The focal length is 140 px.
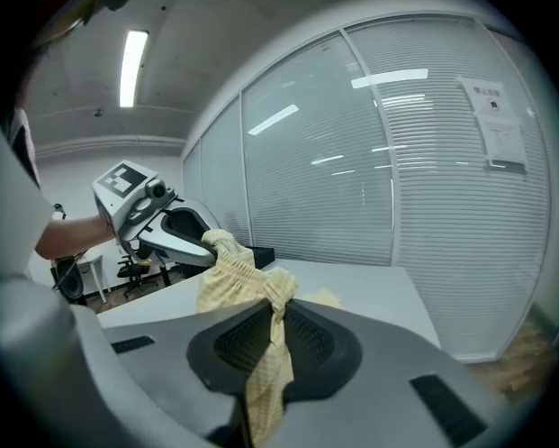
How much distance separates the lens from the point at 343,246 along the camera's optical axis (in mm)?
726

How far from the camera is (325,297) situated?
38.2cm

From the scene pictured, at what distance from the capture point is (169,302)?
409 mm

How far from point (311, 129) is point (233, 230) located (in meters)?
1.158

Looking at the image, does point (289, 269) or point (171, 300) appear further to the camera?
point (289, 269)

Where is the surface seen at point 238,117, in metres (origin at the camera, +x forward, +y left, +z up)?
(1.150, 0.407, 1.068)

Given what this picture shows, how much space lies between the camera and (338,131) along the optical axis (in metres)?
0.646

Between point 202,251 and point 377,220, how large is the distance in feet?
2.433

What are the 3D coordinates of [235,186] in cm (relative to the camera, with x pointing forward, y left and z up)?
(128.7, 43.3, 37.3)

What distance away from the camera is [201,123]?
1.732m

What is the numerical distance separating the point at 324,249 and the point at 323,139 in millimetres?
659

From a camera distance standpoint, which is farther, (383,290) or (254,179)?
(254,179)

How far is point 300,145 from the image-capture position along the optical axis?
0.809 metres

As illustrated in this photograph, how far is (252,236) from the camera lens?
1.218 meters

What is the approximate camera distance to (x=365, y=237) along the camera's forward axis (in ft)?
2.115

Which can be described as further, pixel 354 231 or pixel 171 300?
pixel 354 231

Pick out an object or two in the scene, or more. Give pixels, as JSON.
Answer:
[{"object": "waistband", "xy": [279, 285]}]

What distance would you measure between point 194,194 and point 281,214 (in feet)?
5.982
